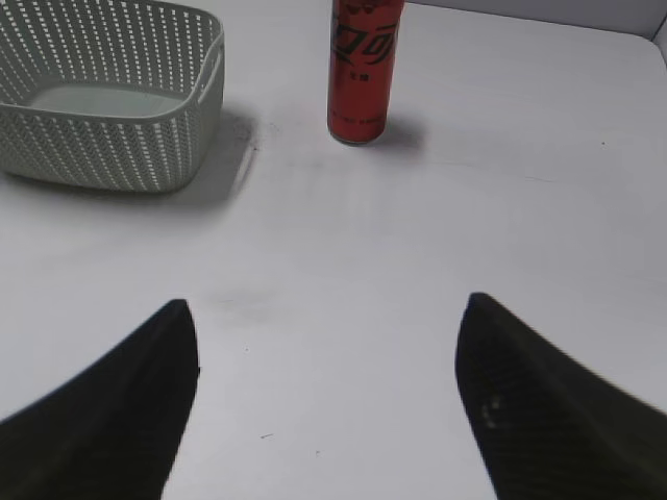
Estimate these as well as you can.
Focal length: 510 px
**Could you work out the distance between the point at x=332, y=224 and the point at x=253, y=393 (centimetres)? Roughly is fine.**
Approximately 15 cm.

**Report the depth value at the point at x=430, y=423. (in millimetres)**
Roughly 321 mm.

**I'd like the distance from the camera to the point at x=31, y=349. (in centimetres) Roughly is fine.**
It's about 34 cm away.

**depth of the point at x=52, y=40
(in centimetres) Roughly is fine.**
That's 46 cm.

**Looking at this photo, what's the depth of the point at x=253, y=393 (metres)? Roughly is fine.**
Looks like 0.33 m.

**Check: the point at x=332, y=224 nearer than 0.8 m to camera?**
Yes

